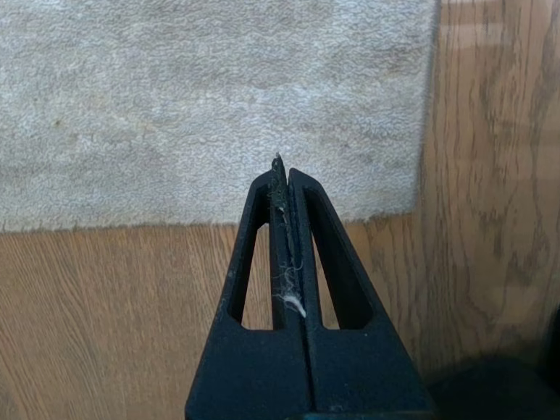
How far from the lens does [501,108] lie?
1.466 feet

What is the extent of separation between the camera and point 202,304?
0.524 meters

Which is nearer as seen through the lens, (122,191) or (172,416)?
(122,191)

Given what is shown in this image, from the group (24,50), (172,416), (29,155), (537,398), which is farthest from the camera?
(172,416)

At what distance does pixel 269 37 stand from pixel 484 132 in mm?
220

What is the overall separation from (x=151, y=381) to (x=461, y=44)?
1.626ft

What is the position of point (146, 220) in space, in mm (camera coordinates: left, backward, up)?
(135, -468, -11)

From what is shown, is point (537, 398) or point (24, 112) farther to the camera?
point (537, 398)

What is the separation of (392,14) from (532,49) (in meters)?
0.133

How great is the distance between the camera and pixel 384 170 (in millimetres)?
444

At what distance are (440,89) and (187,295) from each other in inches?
13.00

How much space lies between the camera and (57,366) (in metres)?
0.556

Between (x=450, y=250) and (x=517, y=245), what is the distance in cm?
6.7

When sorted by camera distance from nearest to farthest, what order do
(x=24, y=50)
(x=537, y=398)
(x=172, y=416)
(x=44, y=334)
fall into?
(x=24, y=50) → (x=537, y=398) → (x=44, y=334) → (x=172, y=416)

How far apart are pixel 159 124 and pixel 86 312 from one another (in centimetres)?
24.5

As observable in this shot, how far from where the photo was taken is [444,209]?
487mm

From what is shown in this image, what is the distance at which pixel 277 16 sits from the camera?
39.5cm

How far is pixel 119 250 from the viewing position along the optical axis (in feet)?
1.612

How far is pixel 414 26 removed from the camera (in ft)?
1.312

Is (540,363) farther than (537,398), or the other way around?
(540,363)

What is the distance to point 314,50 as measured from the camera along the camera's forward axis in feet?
1.321

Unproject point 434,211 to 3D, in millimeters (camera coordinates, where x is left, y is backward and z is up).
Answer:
(-155, -488, -1)

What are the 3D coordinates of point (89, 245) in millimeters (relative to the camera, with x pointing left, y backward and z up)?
(203, -488, -38)
